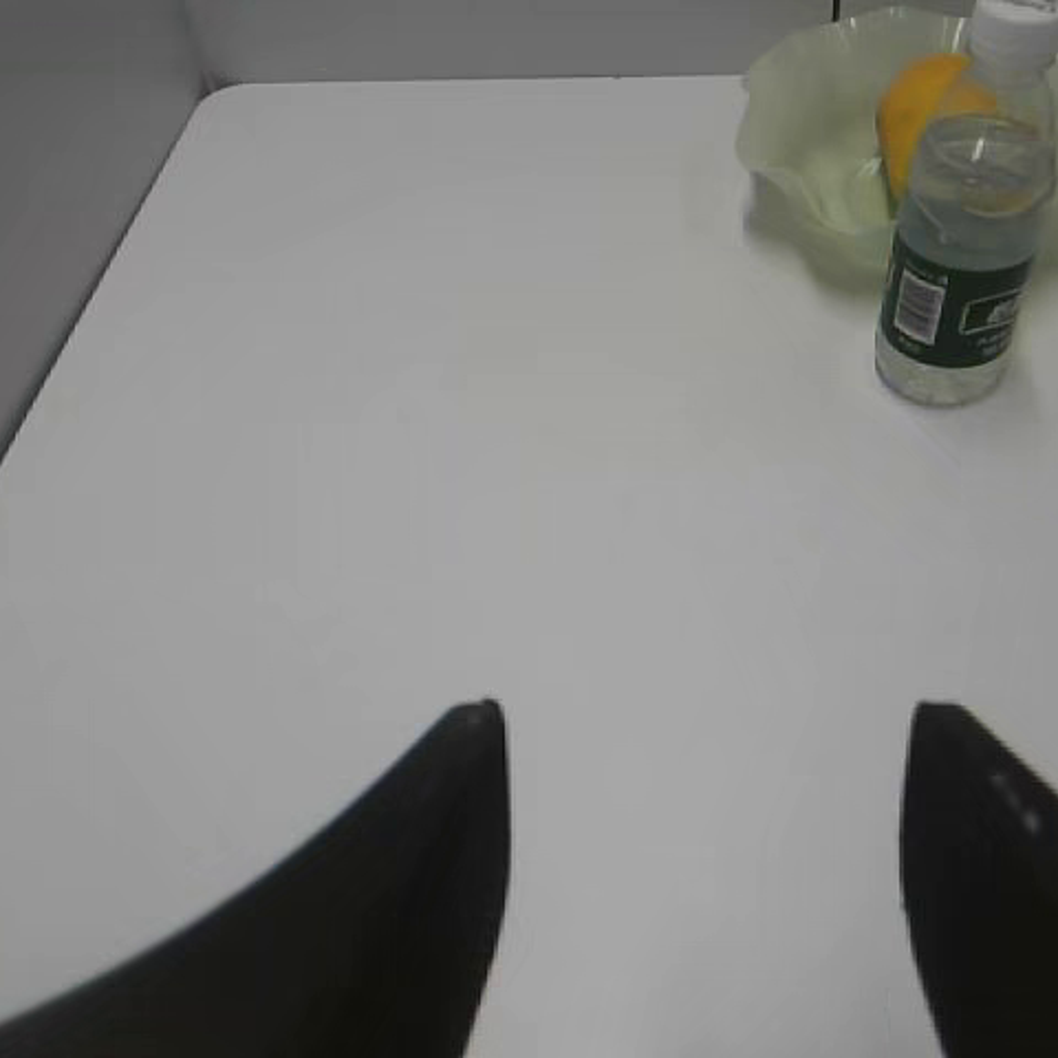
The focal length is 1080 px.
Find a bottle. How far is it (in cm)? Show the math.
Pixel: (984, 164)
Edges: (909, 179), (1043, 216)
Span in the image = sqrt((1043 - 909)^2 + (216 - 179)^2) = 139 px
Real span ≈ 5.3 cm
Depth = focal length * real span / span in the image = 1080 * 5.3 / 139 = 41.2 cm
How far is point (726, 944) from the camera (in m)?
0.330
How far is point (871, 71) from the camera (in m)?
0.613
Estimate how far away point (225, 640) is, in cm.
40.6
